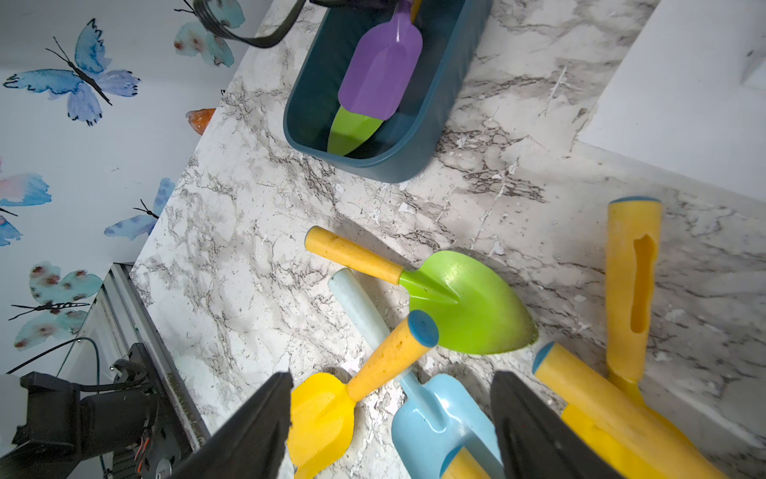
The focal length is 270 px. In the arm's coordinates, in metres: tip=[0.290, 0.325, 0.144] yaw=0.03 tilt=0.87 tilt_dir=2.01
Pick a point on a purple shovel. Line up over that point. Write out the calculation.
Purple shovel: at (381, 75)
Going straight down, the gripper lands at: (461, 358)
Offset right in the picture ≈ -0.061 m
Offset up in the picture ≈ 0.273 m
Picture right, in the arm's axes = (cos(yaw), sin(yaw)) = (cos(0.03), sin(0.03)) = (1.000, 0.030)
Picture up, in the arm's axes = (-sin(yaw), cos(yaw)) = (-0.030, 1.000)
Move = offset right * picture right + offset up * picture up = -0.061 * (1.000, 0.030) + 0.273 * (-0.030, 1.000) = (-0.069, 0.271) m
Target = tip + move = (0.290, 0.325) + (-0.069, 0.271) = (0.221, 0.596) m
Distance to move = sqrt((-0.069)^2 + 0.271^2) = 0.280 m
Already lined up (within 0.02 m)? 0.280 >= 0.02, so no
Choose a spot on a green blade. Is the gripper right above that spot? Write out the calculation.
Green blade: at (352, 129)
Going straight down, the gripper lands at: (461, 358)
Offset right in the picture ≈ -0.098 m
Offset up in the picture ≈ 0.221 m
Picture right, in the arm's axes = (cos(yaw), sin(yaw)) = (cos(0.03), sin(0.03)) = (1.000, 0.030)
Picture up, in the arm's axes = (-sin(yaw), cos(yaw)) = (-0.030, 1.000)
Move = offset right * picture right + offset up * picture up = -0.098 * (1.000, 0.030) + 0.221 * (-0.030, 1.000) = (-0.105, 0.218) m
Target = tip + move = (0.290, 0.325) + (-0.105, 0.218) = (0.185, 0.543) m
Distance to move = sqrt((-0.105)^2 + 0.218^2) = 0.242 m
Lined up (within 0.02 m)? 0.242 >= 0.02, so no
